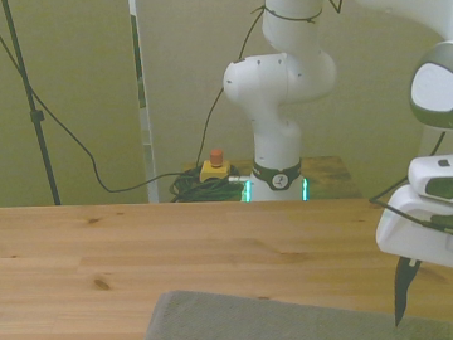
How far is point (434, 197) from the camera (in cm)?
50.8
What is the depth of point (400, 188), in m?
0.552
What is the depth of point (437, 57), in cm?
51.8
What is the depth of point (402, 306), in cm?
59.3
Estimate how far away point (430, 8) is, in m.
0.639
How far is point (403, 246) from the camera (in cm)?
55.4
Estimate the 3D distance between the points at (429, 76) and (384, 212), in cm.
15.1
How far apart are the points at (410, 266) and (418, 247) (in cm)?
2.9
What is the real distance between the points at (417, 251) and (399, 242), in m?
0.021
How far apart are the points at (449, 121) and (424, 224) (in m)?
0.110
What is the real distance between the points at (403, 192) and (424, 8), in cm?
27.6
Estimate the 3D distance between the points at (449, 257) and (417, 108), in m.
0.166
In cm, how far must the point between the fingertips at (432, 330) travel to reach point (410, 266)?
9.9
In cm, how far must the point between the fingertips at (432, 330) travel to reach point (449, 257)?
11.1
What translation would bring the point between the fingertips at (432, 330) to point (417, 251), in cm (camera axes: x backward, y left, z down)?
5.6, 4.2, -9.8
